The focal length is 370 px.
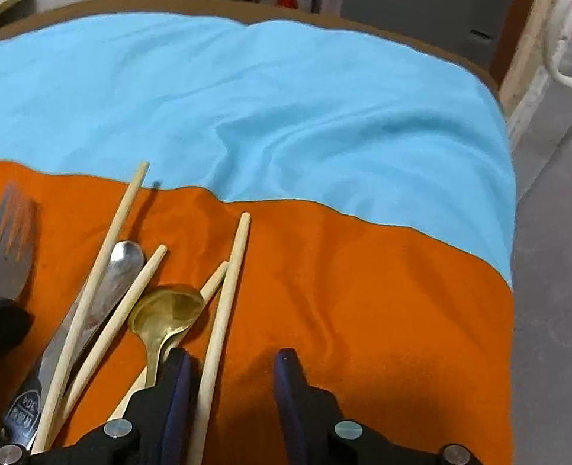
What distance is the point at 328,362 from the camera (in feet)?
0.402

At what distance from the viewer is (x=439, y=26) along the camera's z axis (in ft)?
2.661

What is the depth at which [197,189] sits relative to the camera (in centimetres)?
15.7

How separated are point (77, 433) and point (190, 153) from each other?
13.0cm

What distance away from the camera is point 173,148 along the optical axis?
0.168m

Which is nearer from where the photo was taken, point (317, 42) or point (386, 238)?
point (386, 238)

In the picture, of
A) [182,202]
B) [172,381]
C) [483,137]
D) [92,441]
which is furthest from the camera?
[483,137]

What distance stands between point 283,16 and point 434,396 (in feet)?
0.841

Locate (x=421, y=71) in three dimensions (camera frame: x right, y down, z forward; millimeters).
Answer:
(89, -103, 206)

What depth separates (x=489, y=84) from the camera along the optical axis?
245mm

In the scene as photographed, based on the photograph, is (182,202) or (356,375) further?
(182,202)

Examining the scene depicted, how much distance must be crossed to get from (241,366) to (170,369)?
0.027m

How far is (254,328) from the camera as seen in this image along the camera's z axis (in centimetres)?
12.6

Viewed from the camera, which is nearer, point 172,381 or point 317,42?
point 172,381

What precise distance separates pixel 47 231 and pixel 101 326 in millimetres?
57

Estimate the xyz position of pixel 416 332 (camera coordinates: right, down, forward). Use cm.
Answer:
(5.2, 3.7, 13.2)

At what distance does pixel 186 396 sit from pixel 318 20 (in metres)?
0.256

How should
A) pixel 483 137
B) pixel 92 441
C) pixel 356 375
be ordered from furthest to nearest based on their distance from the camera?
pixel 483 137
pixel 356 375
pixel 92 441

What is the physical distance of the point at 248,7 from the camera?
0.259 metres

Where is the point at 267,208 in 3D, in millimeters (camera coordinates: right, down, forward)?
(-8, -10, 157)

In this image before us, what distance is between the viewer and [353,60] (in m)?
0.204

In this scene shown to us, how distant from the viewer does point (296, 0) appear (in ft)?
4.318

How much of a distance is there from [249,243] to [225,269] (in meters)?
0.015
